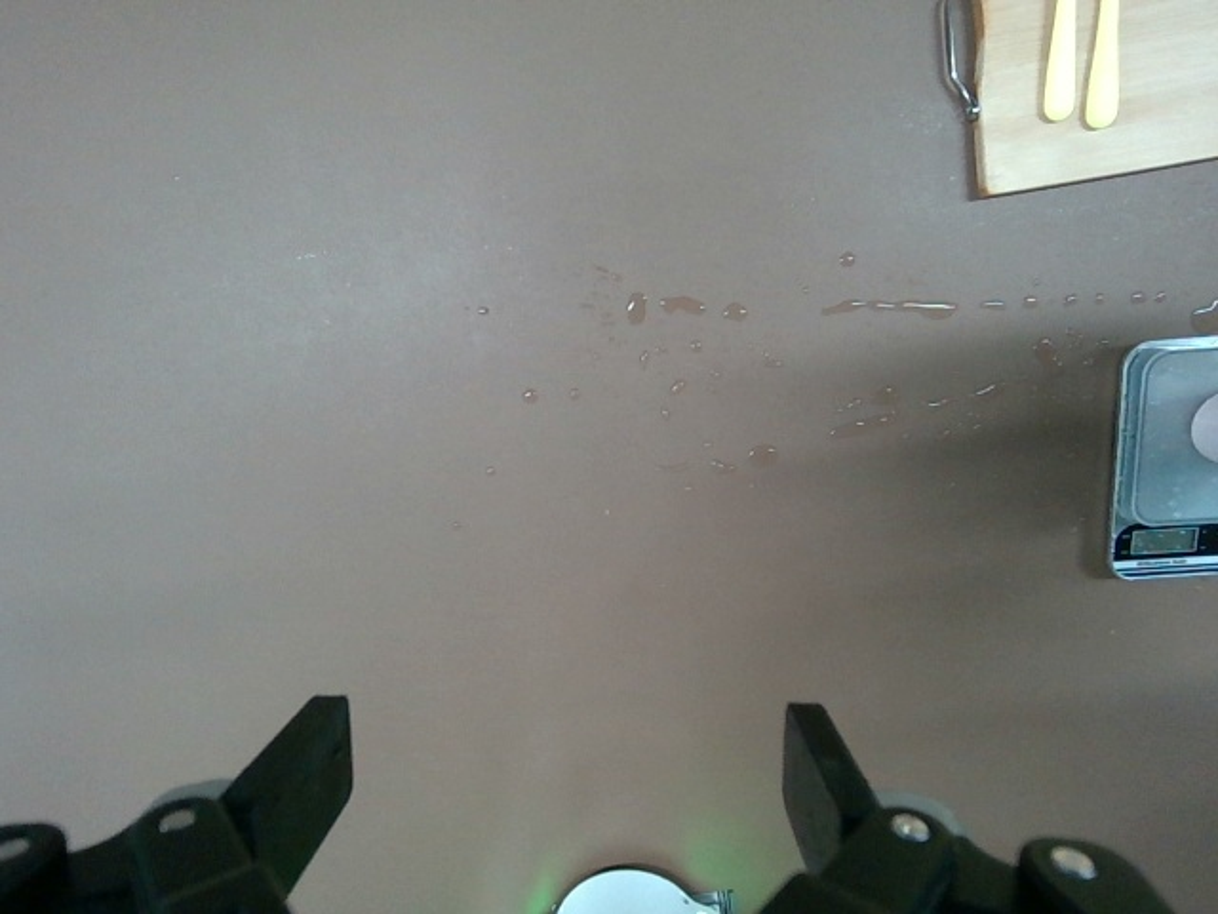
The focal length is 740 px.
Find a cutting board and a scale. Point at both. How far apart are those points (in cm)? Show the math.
Cutting board: at (1165, 124), depth ≈ 56.1 cm
Scale: at (1165, 484), depth ≈ 59.3 cm
Offset across the image ≈ 27.8 cm
Depth offset = 59.3 − 56.1 = 3.2 cm
Distance = √(offset across the image² + depth offset²) = √(27.8² + 3.2²) = 28.0 cm
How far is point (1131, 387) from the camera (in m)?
0.59
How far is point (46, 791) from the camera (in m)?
0.72
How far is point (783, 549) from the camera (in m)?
0.65
